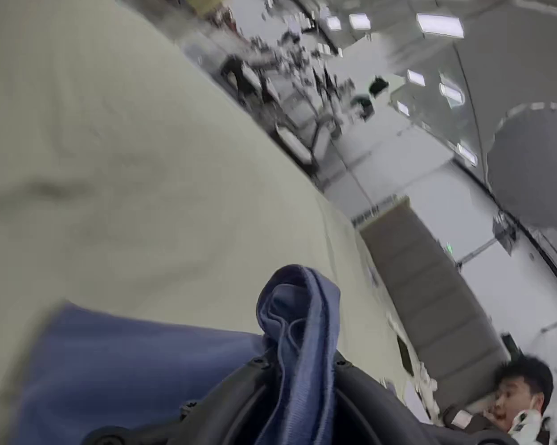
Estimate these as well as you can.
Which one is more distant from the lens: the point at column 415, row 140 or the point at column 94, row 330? the point at column 415, row 140
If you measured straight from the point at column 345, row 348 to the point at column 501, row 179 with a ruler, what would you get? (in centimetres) approx. 149.7 cm
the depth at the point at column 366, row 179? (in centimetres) approx. 327.9 cm
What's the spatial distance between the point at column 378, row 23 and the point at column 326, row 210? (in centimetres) approx. 742.4 cm
